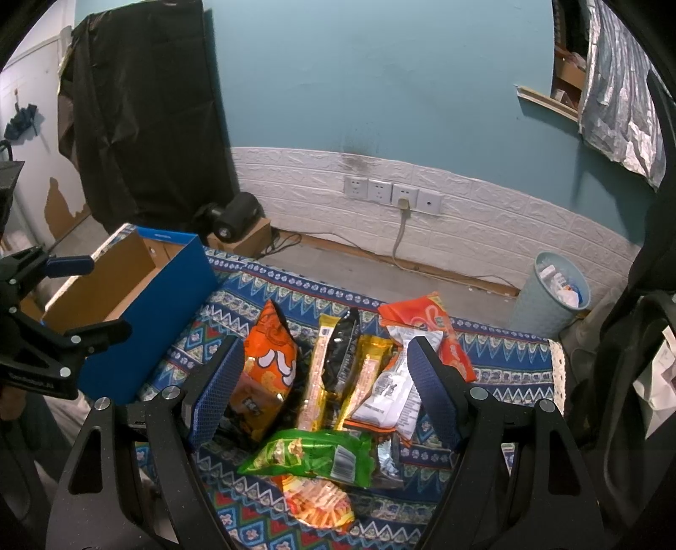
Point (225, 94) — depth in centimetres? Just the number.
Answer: 77.8
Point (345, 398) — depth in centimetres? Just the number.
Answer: 28.7
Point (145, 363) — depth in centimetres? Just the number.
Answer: 30.5
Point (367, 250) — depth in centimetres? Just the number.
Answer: 102.9
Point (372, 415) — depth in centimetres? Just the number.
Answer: 24.5
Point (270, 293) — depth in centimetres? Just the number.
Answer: 43.1
